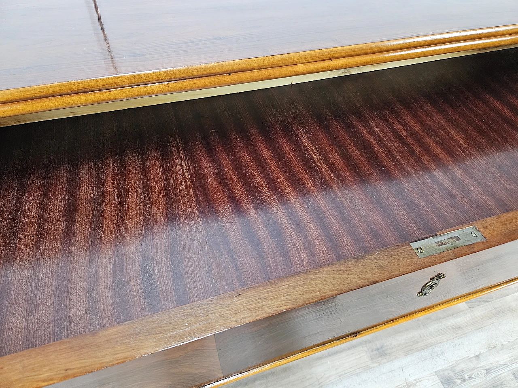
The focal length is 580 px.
(1) What's the physical length of the metal lock plate @ [447, 241]? Tell me briefly.
Solution: Taking its longest dimension, the metal lock plate @ [447, 241] measures about 2.6 inches.
